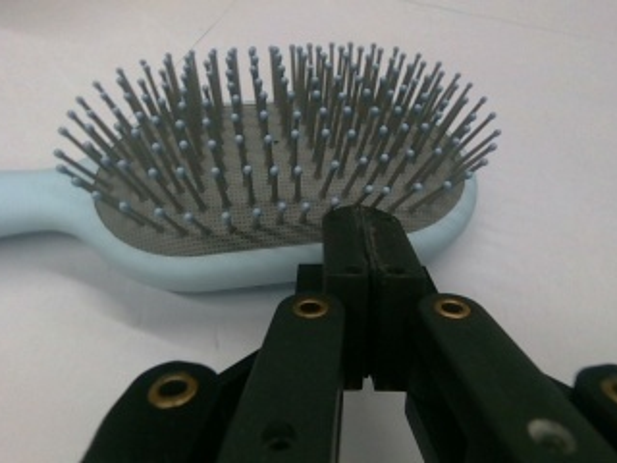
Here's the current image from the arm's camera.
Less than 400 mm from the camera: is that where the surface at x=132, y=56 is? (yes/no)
yes
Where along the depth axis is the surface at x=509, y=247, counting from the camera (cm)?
13.4 cm
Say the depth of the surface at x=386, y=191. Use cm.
9.6 cm
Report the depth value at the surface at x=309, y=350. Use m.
0.061 m
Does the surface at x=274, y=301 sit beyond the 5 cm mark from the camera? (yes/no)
yes
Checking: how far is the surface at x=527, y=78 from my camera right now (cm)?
18.4 cm
